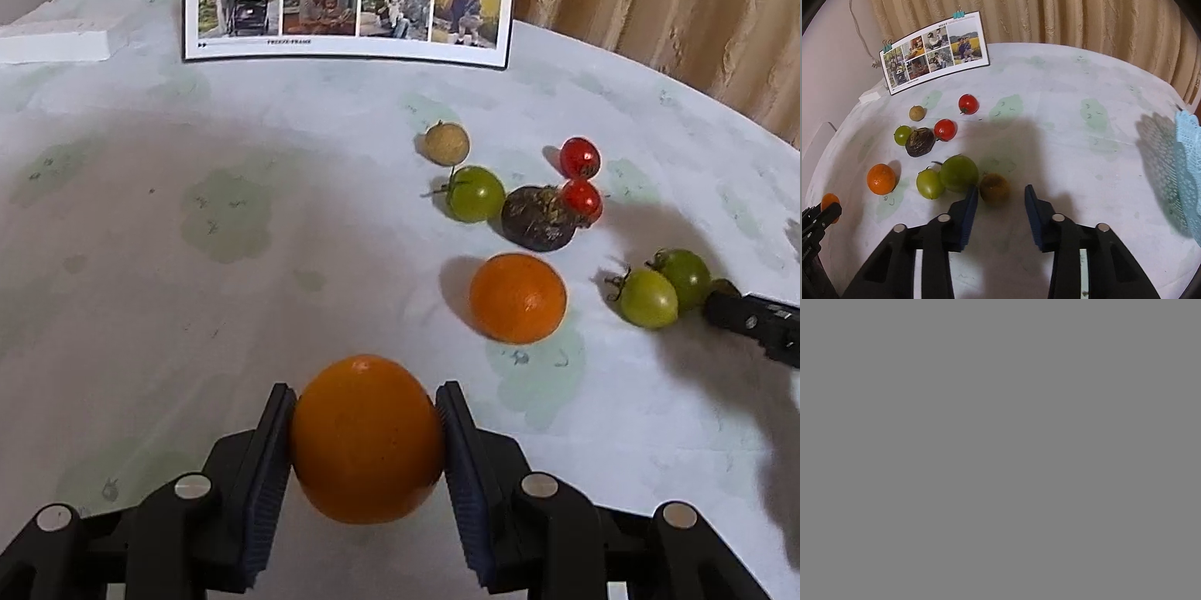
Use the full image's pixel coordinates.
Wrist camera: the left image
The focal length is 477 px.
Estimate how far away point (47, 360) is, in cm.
15.5
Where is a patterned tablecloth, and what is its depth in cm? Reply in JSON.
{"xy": [22, 305], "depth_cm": 17.0}
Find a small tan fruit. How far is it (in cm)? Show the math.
Location: (446, 143)
Edge pixels: (430, 161), (463, 127)
Apparent size = √((463 - 430)² + (161 - 127)²) = 47 px
Real size ≈ 2.8 cm
Depth = focal length · real size / apparent size = 477 · 2.8 / 47 = 28.4 cm
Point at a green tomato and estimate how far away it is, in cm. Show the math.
Location: (476, 194)
Edge pixels: (475, 166), (475, 222)
Apparent size = 222 - 166 = 56 px
Real size ≈ 2.9 cm
Depth = focal length · real size / apparent size = 477 · 2.9 / 56 = 24.7 cm
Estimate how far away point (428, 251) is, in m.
0.22
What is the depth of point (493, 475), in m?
0.08
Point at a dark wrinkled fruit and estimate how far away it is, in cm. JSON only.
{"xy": [540, 219], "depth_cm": 22.5}
